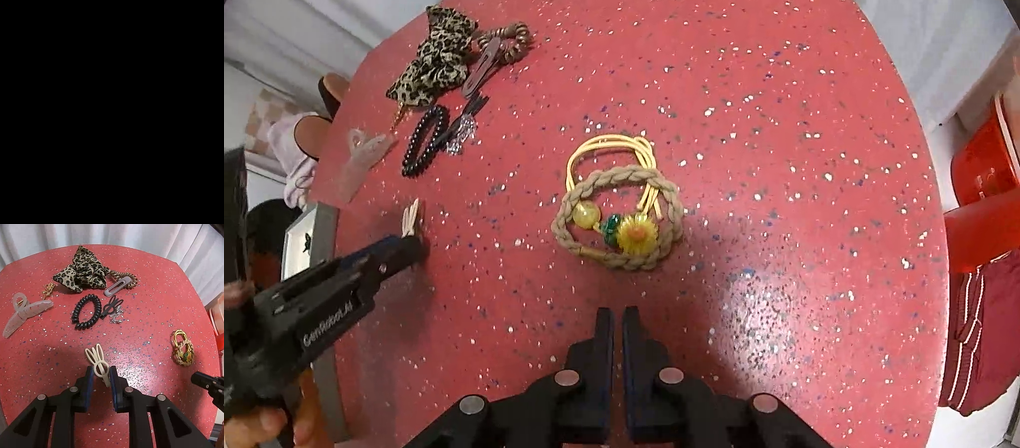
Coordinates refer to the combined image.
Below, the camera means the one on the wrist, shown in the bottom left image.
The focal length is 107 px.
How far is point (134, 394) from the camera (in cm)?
7.0
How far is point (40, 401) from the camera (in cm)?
5.7
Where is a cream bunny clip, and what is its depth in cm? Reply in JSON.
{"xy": [99, 362], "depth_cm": 13.0}
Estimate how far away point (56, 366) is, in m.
0.14
